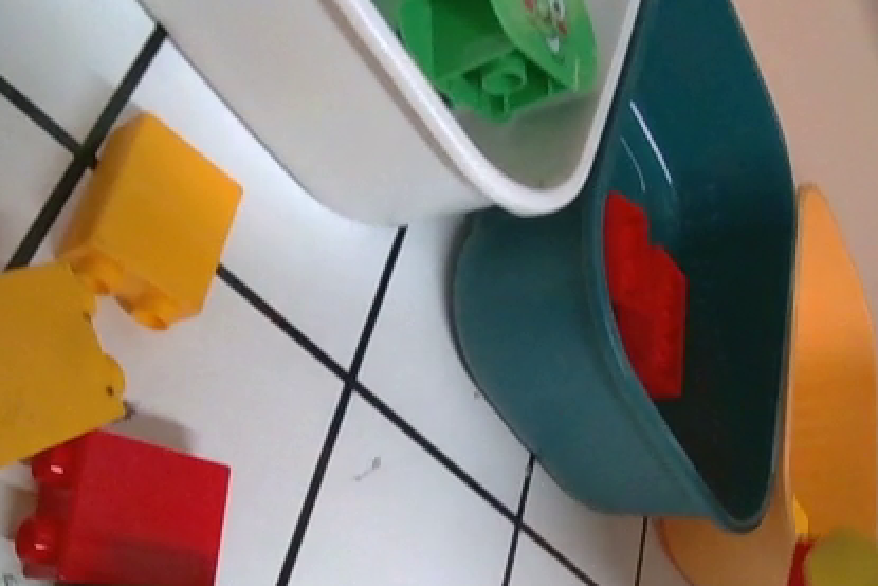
[request] Express, in the camera's frame, the shift needed to bring the yellow-orange lego at pixel (151, 223) to the location of the red lego at pixel (127, 515): left/right, up/down, forward/back. Measure in mm.
[reply] Left: 1 mm, down: 65 mm, back: 14 mm.
[request] Given a 20 mm finger opening, is the yellow-orange lego at pixel (151, 223) narrow enough? True or false?
[reply] False.
